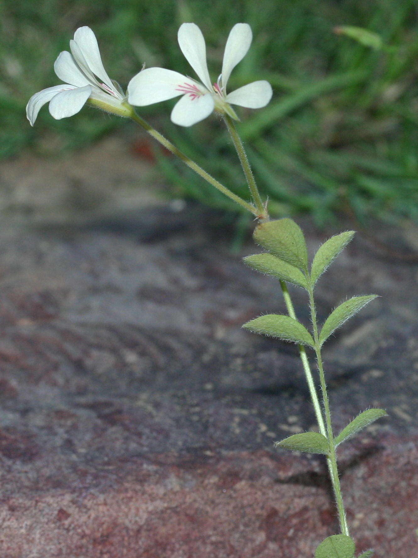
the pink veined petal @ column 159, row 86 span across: 0.2 in.
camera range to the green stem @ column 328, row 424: 6.6 in.
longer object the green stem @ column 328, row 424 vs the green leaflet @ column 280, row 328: The green stem.
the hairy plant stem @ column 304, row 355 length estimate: 3.3 in.
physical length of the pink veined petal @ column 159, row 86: 0.5 in.
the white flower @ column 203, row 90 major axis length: 1.0 in.
